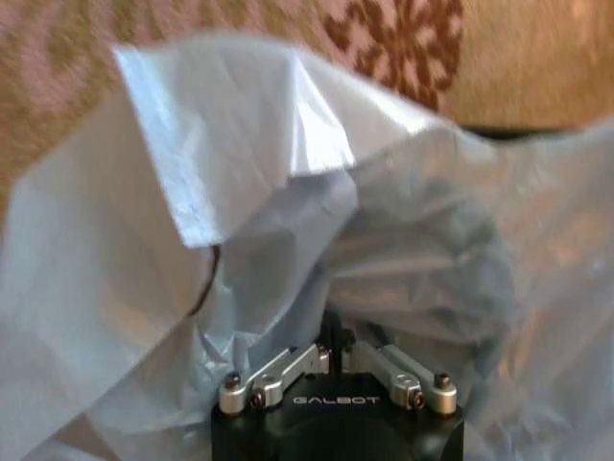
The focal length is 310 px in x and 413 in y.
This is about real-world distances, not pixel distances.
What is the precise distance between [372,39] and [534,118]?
373 millimetres

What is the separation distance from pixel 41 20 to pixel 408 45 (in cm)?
38.8

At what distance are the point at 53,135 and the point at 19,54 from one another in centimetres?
5.3

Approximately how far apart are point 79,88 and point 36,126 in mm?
46

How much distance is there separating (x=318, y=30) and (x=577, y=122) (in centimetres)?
58.3

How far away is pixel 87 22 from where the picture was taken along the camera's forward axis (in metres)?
0.275

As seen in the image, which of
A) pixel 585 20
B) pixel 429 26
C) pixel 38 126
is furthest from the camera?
pixel 585 20

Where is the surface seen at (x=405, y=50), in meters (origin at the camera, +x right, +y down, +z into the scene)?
(0.125, -0.184, 0.409)

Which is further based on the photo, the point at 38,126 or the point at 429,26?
the point at 429,26

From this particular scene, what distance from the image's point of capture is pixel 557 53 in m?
0.534

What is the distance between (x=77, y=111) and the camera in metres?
0.293

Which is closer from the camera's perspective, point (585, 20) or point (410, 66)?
point (410, 66)

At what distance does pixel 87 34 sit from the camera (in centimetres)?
27.7

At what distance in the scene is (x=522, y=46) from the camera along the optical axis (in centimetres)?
49.6

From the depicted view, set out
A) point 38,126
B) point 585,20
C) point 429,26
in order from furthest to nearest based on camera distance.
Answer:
point 585,20 > point 429,26 > point 38,126

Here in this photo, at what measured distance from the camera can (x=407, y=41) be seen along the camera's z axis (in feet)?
1.333

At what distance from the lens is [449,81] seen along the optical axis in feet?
1.493

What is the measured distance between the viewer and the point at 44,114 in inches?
11.19

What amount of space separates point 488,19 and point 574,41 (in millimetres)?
223

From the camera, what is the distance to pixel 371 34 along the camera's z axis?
38.2 centimetres

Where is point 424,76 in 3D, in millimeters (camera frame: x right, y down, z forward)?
(160, -168, 433)

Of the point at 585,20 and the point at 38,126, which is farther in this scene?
the point at 585,20

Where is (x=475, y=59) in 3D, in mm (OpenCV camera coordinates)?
(246, -199, 462)
